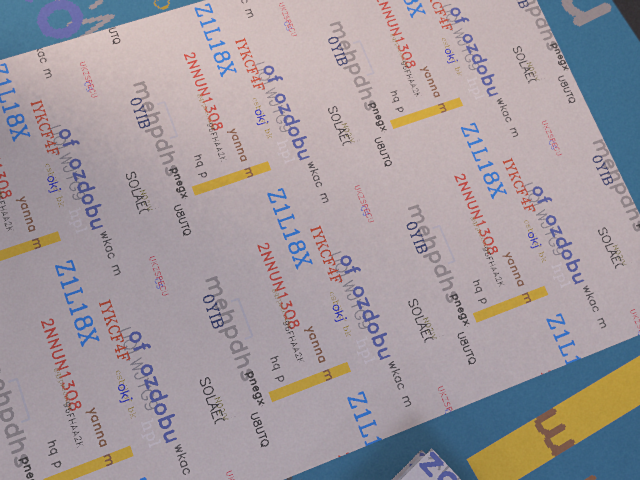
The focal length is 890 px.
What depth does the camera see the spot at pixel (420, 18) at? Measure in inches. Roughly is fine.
16
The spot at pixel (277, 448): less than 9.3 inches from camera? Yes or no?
no
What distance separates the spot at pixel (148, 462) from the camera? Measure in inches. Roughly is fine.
14
